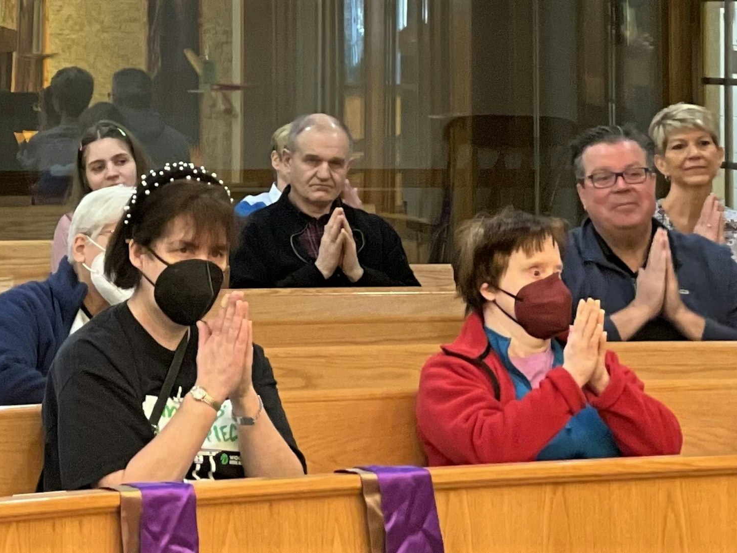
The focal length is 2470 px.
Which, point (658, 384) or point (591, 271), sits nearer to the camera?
point (658, 384)

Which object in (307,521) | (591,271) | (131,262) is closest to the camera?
(307,521)

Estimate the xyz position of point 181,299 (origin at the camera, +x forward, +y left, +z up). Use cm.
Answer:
(418, 32, -4)

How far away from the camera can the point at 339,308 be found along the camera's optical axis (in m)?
7.07

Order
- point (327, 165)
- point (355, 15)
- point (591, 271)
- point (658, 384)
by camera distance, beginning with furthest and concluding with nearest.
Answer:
point (355, 15)
point (327, 165)
point (591, 271)
point (658, 384)

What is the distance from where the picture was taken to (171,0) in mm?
13005

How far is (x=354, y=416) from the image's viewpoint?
4.94m

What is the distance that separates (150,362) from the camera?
167 inches

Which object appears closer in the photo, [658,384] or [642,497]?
[642,497]

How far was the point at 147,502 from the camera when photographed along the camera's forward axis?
3.39 meters

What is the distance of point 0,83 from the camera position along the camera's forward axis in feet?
41.0

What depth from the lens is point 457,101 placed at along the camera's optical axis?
544 inches

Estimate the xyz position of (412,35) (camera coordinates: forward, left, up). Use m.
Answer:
(13.72, -0.24, 1.34)

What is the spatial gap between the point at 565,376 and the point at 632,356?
139 cm

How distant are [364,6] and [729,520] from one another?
977 cm

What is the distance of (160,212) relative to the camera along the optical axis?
438cm

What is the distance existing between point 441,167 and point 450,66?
0.58m

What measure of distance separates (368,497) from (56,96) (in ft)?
30.2

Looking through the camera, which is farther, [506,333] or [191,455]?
[506,333]

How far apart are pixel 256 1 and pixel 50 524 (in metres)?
10.1

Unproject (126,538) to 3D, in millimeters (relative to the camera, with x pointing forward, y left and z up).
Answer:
(3366, 330, -356)

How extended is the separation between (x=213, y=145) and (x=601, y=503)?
9.39 m

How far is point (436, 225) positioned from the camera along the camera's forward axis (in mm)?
13674
